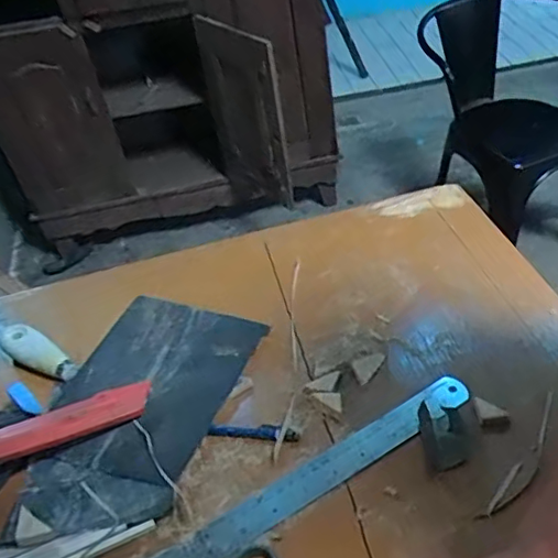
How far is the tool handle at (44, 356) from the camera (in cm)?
57.0
